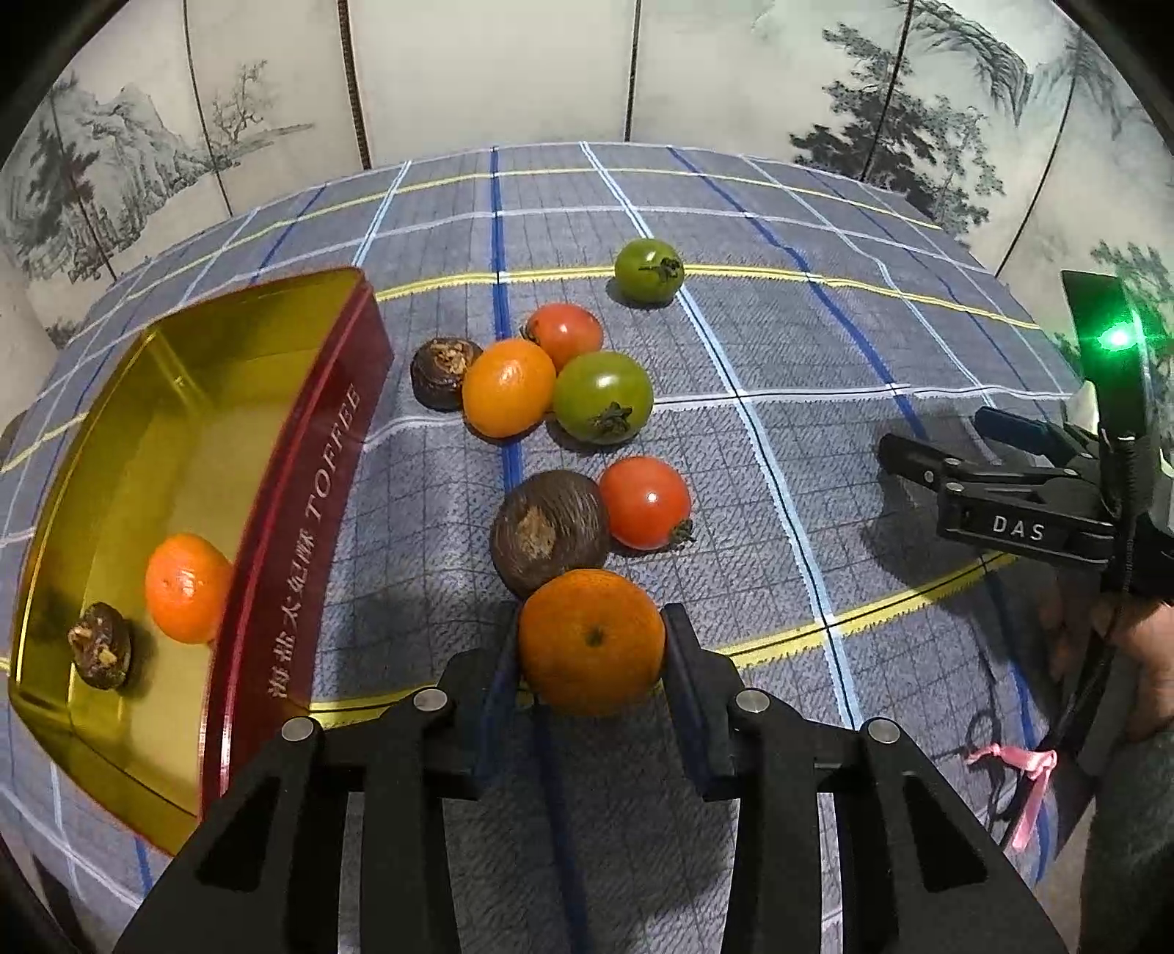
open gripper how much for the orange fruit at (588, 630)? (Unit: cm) About 3.4 centimeters.
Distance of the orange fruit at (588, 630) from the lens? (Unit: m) About 0.098 meters.
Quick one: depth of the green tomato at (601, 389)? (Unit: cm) About 15.5 centimeters.
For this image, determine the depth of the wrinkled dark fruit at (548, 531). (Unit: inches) About 5.1 inches.
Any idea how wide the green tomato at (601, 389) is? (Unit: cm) About 3.5 centimeters.
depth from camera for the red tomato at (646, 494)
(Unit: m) About 0.137 meters.
